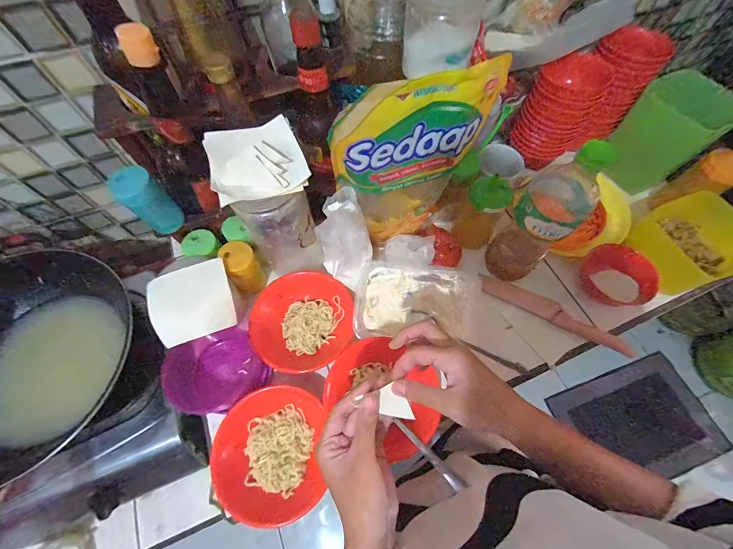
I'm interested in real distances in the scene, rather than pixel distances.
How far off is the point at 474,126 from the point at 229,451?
496 millimetres

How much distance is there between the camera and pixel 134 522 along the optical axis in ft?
1.835

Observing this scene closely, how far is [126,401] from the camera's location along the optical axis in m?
0.553

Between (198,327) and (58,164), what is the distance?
15.12 inches

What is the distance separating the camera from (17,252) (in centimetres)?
54.6

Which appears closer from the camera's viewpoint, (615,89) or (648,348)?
(615,89)

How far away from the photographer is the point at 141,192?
0.396m

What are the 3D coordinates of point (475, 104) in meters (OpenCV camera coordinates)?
(0.119, -0.186, 0.351)

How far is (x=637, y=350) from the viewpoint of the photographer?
4.789 ft

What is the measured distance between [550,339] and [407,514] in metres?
0.315

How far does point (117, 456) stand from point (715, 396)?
6.549ft

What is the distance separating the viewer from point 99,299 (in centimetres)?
61.5

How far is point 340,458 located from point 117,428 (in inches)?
18.65

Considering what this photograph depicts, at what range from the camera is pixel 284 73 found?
1.457ft

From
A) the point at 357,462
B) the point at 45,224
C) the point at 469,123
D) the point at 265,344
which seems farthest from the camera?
the point at 45,224

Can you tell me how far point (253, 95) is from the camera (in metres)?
0.439

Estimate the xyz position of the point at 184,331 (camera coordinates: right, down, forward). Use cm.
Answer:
(-23.4, 7.4, 41.2)

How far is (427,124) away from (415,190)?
4.53 inches

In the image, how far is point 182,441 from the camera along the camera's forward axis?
0.520 meters

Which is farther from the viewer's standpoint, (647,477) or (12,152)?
(12,152)

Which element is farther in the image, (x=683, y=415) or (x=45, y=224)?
(x=683, y=415)

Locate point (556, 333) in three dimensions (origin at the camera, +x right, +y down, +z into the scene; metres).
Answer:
(0.288, 0.089, 0.488)

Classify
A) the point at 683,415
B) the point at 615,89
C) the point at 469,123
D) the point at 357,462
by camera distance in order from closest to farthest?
the point at 357,462 < the point at 469,123 < the point at 615,89 < the point at 683,415
